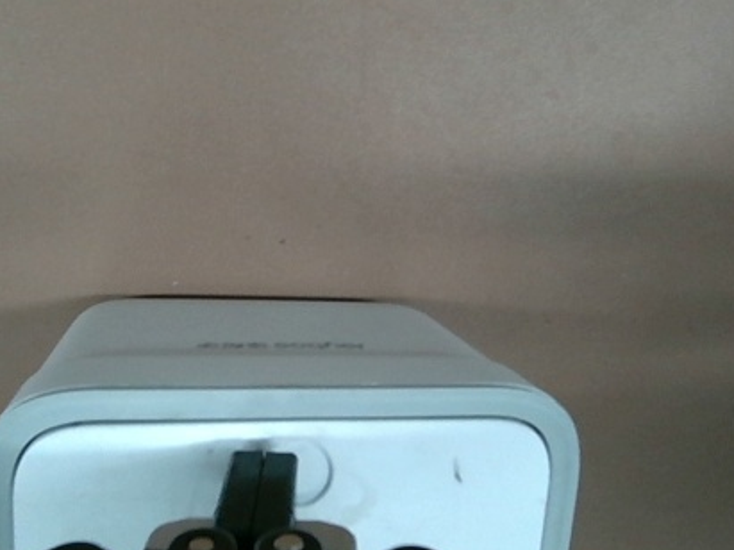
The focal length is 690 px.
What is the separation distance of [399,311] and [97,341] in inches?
4.60

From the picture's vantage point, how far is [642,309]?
312 mm

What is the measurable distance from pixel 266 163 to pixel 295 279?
4.7 cm

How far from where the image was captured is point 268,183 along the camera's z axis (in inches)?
10.36

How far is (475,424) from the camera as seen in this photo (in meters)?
0.172

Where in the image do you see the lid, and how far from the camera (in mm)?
(442, 470), 171 mm

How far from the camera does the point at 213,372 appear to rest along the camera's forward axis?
0.169 meters

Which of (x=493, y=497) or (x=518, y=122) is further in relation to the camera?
(x=518, y=122)

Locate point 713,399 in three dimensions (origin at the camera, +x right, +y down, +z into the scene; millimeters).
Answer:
(157, 57, 330)

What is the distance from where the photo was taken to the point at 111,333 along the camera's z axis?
0.202 metres

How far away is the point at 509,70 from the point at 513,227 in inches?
2.47

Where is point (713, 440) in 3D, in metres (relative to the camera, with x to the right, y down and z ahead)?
(0.159, 0.076, 0.335)

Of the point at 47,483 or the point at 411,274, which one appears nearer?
the point at 47,483

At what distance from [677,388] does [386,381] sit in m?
0.205

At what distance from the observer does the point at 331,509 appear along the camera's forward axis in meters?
0.166

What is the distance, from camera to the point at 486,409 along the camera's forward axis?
0.173 meters

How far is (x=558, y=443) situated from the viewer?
7.06 inches

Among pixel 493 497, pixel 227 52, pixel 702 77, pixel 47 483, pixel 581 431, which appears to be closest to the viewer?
pixel 47 483
